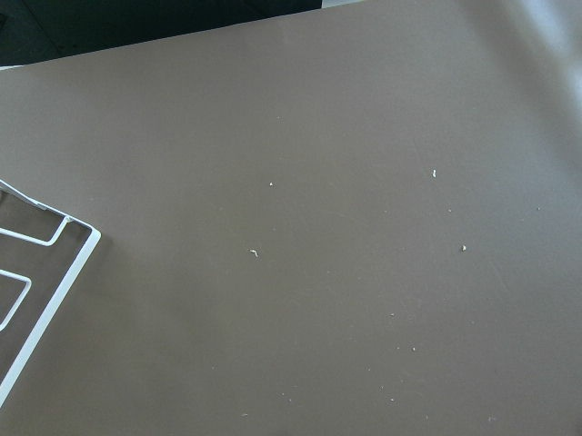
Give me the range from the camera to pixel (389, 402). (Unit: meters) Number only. 0.322
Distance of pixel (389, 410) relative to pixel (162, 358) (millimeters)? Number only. 178
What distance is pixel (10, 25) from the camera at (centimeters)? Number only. 43.0
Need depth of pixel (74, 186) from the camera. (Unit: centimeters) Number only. 36.8
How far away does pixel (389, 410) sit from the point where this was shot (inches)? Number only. 12.6
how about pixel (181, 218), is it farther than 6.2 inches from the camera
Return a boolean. true
